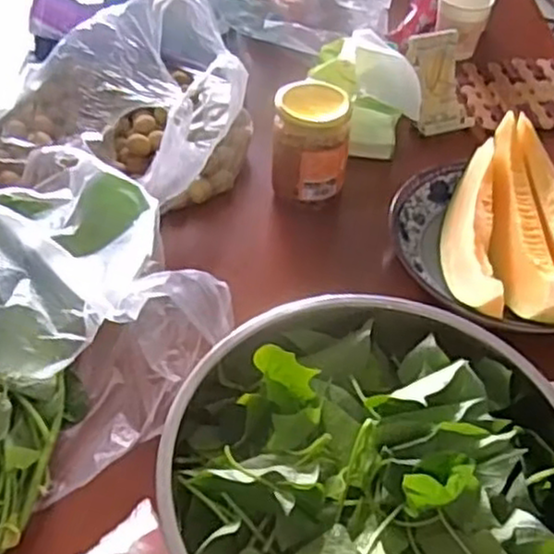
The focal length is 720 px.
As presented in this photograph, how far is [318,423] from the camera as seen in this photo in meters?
0.471

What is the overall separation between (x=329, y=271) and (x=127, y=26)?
12.49 inches

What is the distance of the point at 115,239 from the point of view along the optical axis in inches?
22.45

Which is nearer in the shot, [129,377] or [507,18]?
[129,377]

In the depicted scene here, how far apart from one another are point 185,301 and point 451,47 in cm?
47.0

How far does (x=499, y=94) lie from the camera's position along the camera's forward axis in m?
0.863

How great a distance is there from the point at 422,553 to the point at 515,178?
0.382 m

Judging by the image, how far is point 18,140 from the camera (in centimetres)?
74.4

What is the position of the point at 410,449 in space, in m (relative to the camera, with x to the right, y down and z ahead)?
(0.083, 0.107, 0.449)

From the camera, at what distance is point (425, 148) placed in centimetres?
82.7

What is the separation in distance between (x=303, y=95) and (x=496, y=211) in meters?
0.208

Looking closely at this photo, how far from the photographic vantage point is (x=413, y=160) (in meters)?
0.817

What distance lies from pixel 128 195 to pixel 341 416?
25.2cm

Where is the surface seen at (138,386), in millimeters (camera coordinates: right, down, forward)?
(-110, 87, 580)

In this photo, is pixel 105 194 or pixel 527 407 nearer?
pixel 527 407

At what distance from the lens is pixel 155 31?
0.711 metres

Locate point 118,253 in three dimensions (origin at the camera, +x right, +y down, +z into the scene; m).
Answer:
(-0.120, -0.018, 0.554)

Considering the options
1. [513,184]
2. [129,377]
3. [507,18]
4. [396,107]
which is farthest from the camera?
[507,18]

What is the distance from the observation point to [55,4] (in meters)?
0.866

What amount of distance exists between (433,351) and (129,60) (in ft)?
1.413

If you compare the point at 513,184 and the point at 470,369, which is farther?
the point at 513,184

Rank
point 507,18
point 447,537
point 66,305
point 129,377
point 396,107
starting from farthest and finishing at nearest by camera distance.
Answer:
point 507,18
point 396,107
point 129,377
point 66,305
point 447,537

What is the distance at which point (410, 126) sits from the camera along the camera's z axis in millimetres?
828
